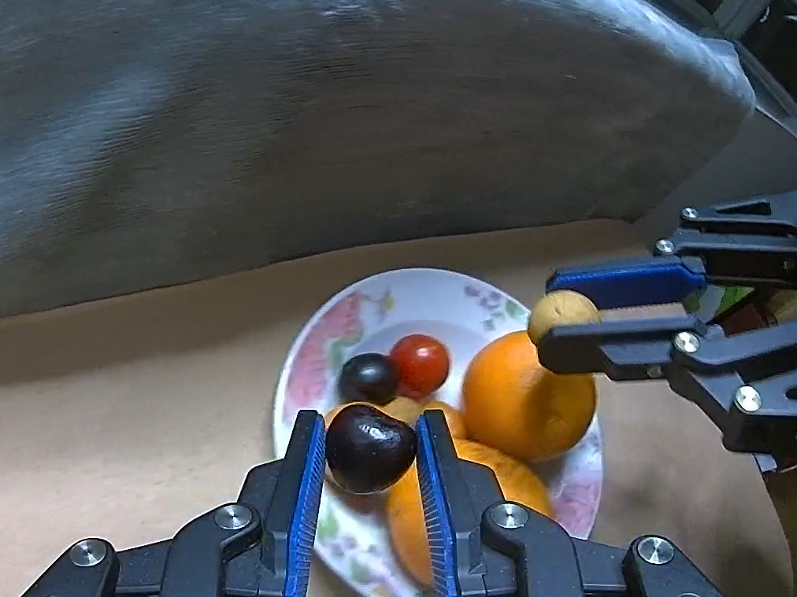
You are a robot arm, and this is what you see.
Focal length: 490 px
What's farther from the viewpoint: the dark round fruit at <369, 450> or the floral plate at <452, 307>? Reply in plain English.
That would be the floral plate.

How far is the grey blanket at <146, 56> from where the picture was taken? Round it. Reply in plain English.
Somewhere near 11 centimeters.

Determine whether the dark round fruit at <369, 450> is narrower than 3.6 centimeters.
yes

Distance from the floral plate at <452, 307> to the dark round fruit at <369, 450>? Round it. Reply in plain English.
Estimated: 16 centimeters.

